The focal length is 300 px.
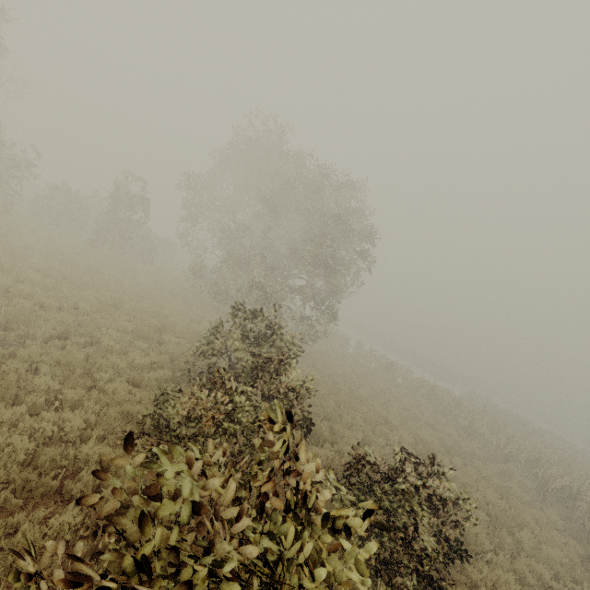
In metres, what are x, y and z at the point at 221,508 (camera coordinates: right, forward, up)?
(-0.70, 2.82, -2.04)

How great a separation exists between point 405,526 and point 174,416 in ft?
14.0

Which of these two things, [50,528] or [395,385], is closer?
[50,528]

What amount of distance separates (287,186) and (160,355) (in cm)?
1210

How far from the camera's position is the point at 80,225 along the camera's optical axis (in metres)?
24.4

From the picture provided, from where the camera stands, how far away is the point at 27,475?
14.5ft

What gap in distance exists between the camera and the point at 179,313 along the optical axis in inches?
647

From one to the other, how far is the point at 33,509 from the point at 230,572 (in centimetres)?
481

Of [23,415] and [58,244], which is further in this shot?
[58,244]

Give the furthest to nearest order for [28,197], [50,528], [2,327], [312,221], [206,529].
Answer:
[28,197]
[312,221]
[2,327]
[50,528]
[206,529]

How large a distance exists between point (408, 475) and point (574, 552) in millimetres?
9998

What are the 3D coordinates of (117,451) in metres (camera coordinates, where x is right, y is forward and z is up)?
(-3.27, 5.43, -2.88)

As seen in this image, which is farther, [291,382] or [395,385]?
[395,385]

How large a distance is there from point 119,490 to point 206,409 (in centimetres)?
347

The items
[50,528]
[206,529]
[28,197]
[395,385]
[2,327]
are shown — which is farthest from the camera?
[28,197]

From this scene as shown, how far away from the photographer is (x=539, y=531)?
1129 cm

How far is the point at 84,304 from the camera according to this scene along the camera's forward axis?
1131 centimetres

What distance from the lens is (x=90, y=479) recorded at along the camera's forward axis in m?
4.96

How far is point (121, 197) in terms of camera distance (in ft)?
69.1

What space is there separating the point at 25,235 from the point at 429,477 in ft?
75.0

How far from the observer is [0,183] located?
1784 cm
